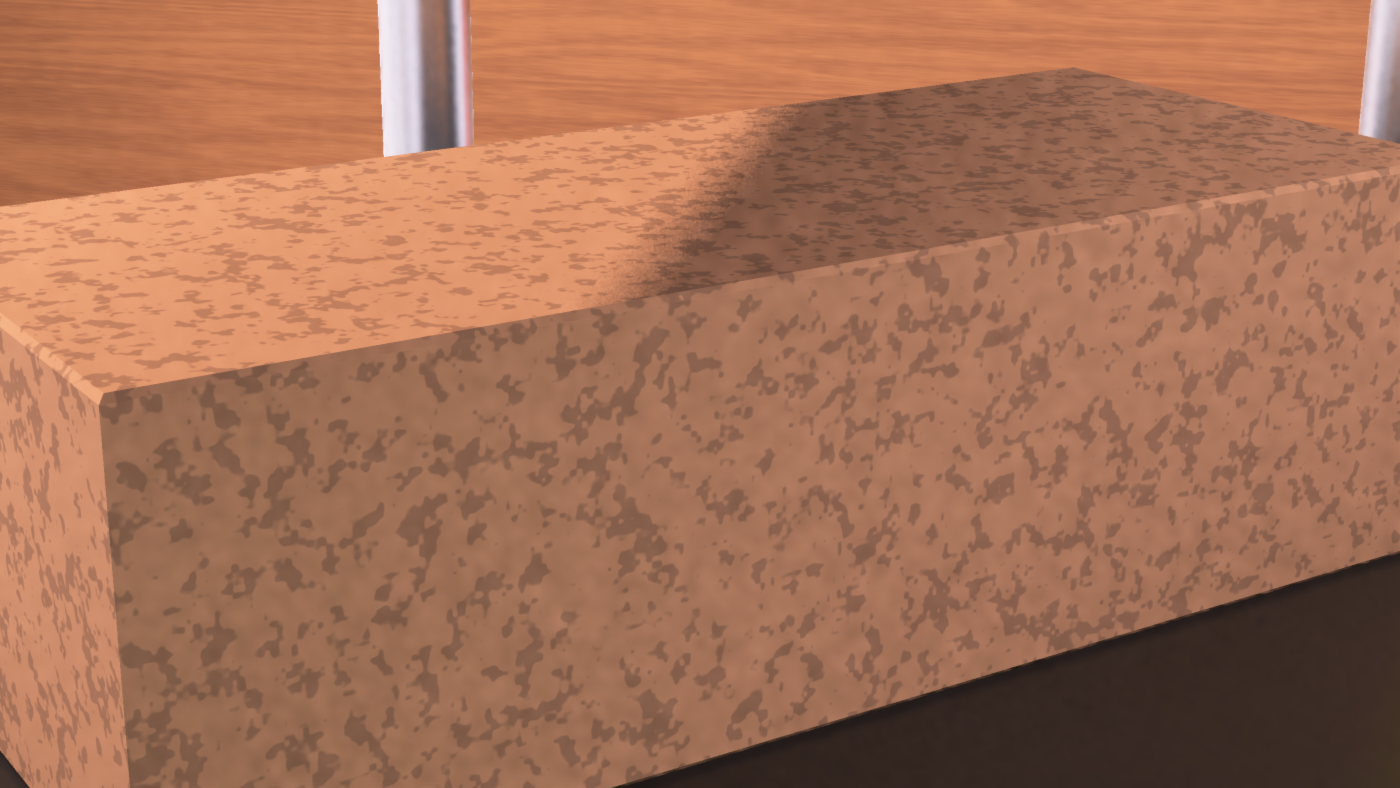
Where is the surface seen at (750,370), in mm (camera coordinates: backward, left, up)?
(-252, -5, 3)

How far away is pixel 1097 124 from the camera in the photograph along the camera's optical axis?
0.325 metres

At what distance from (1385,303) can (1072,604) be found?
0.198 ft

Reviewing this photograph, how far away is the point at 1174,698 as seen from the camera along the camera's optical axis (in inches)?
11.04

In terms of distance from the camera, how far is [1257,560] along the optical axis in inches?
12.06

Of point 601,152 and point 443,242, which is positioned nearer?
point 443,242

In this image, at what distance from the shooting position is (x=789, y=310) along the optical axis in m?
0.252

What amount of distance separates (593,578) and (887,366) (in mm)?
42

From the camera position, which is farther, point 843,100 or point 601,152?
point 843,100

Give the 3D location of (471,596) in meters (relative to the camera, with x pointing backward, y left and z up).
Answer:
(-0.240, 0.023, -0.021)

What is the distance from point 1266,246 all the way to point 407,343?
0.387 ft

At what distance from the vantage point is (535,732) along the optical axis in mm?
249

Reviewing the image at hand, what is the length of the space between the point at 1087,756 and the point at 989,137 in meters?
0.092

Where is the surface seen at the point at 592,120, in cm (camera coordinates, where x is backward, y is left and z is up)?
(-352.5, 16.2, 41.2)

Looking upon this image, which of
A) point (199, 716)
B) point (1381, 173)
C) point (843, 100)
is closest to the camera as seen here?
point (199, 716)

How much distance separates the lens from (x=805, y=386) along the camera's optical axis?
10.10 inches

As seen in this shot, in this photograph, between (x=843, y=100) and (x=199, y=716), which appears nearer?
(x=199, y=716)

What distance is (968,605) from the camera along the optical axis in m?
0.279

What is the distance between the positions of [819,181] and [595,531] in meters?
0.067

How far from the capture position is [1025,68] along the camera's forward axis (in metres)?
3.306

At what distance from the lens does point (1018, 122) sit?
32.6 cm

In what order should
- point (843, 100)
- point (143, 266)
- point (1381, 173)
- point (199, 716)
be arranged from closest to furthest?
point (199, 716), point (143, 266), point (1381, 173), point (843, 100)

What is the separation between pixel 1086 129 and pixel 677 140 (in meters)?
0.057
